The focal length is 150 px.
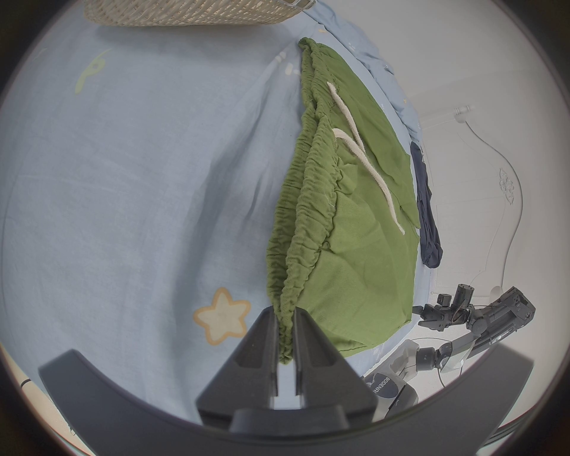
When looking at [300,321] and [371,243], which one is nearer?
[300,321]

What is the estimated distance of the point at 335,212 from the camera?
0.314ft

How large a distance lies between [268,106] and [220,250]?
0.387 ft

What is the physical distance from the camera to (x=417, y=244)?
0.36 meters

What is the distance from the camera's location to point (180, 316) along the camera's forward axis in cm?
6.5

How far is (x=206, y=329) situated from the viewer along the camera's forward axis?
0.07 meters

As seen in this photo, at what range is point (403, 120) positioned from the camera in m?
0.53

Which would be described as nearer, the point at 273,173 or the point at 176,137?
the point at 176,137

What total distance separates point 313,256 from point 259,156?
7.6cm

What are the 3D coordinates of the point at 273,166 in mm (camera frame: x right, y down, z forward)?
(-9, -45, 107)

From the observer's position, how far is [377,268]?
0.400 feet

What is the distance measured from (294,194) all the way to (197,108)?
0.284 ft

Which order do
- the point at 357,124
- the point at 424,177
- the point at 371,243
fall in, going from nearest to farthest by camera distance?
the point at 371,243 < the point at 357,124 < the point at 424,177

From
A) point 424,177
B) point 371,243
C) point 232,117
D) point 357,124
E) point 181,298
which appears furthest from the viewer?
point 424,177

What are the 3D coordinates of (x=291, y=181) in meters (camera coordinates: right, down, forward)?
(0.004, -0.031, 0.100)

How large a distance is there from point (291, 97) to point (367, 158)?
9.6 centimetres

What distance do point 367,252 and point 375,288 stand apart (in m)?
0.04

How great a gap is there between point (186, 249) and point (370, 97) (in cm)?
40.2

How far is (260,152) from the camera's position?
0.10 metres

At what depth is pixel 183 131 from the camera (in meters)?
0.07

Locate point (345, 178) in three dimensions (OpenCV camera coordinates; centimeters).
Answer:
(4.4, -3.7, 10.6)

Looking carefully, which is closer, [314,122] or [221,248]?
[221,248]

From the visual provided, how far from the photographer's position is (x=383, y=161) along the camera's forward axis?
0.599ft
